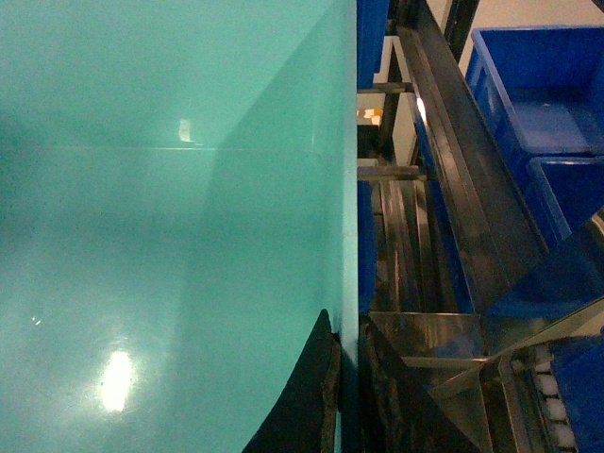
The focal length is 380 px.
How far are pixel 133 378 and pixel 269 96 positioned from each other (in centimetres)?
15.5

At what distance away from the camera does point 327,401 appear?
0.229 ft

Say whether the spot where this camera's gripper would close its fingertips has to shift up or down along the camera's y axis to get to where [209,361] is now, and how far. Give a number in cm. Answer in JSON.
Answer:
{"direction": "down", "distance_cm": 3.8}

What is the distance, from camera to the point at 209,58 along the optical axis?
183 millimetres

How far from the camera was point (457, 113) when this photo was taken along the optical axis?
1.572 ft

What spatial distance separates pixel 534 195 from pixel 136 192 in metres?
0.65

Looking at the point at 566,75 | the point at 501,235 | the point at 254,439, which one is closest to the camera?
the point at 254,439

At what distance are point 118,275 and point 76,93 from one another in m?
0.10

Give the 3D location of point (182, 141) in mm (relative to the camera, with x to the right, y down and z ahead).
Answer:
(-77, -56, 227)

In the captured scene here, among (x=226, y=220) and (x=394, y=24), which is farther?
(x=394, y=24)

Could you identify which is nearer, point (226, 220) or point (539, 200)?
point (226, 220)

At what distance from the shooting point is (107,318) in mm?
189

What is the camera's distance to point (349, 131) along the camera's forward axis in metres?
0.11

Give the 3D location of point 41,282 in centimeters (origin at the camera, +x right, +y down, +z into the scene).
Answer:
(-14.1, 2.6, 19.8)

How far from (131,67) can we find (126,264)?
101 millimetres

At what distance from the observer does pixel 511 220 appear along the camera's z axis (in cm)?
36.0

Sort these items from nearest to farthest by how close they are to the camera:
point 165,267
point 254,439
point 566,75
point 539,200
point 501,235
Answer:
1. point 254,439
2. point 165,267
3. point 501,235
4. point 539,200
5. point 566,75

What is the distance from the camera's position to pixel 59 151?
233 mm

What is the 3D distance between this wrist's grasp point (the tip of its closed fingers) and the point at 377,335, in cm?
1.6

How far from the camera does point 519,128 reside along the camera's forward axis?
72.6 centimetres

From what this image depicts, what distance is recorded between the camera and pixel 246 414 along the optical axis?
16.9cm

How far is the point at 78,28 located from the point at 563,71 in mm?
1141

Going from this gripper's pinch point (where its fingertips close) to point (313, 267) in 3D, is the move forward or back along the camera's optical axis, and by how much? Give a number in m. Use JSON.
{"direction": "forward", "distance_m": 0.098}

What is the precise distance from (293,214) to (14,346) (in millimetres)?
153

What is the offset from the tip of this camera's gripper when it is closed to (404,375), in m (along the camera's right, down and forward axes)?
(0.010, 0.006, -0.025)

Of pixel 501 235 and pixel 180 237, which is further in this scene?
pixel 501 235

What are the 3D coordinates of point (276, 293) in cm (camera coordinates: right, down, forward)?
(-1.7, 3.1, 19.3)
